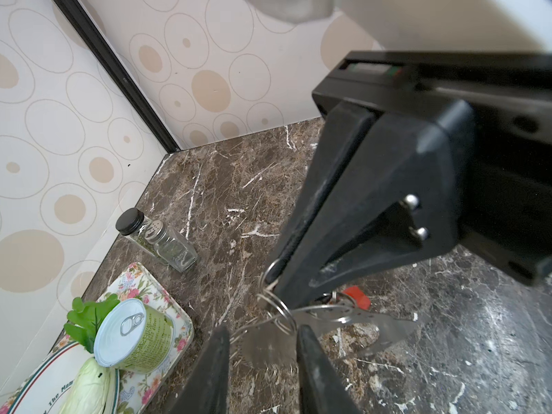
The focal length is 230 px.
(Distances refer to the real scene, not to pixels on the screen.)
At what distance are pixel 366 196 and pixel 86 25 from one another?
2.380 feet

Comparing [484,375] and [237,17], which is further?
[237,17]

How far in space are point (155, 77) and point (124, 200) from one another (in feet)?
1.02

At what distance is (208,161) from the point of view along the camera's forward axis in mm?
576

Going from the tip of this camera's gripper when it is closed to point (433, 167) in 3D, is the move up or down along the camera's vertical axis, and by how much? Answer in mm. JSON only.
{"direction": "up", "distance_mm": 62}

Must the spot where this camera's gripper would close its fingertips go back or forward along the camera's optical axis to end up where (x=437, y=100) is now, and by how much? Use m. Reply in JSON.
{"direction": "back", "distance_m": 0.022}

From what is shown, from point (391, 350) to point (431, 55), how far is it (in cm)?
25.5

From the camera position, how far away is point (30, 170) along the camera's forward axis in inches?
15.90

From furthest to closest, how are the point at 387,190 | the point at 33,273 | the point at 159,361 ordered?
the point at 33,273, the point at 159,361, the point at 387,190

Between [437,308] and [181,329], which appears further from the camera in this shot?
[181,329]

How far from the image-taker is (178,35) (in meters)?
0.51

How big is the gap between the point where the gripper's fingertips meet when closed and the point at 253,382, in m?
0.22

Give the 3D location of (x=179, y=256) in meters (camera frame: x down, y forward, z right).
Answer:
(0.076, 0.370, -0.160)

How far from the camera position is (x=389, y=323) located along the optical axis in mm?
254

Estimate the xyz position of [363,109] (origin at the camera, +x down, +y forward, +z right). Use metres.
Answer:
(-0.033, 0.087, 0.032)

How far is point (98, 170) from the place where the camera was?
52.1 centimetres

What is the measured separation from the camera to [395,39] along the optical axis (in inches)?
3.43

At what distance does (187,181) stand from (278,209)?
27.0 centimetres

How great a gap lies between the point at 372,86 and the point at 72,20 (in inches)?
27.80

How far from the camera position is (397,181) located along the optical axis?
7.4 cm

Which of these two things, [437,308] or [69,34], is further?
[69,34]

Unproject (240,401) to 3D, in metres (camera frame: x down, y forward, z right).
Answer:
(0.203, 0.255, -0.040)

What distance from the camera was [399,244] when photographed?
0.11 metres

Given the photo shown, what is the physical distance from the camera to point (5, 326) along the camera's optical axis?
1.168 ft

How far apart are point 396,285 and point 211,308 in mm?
246

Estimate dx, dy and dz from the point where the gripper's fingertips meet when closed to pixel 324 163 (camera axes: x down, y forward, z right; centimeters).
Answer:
(-6.7, 0.0, 2.6)

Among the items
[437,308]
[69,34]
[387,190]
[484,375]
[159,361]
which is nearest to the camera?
[387,190]
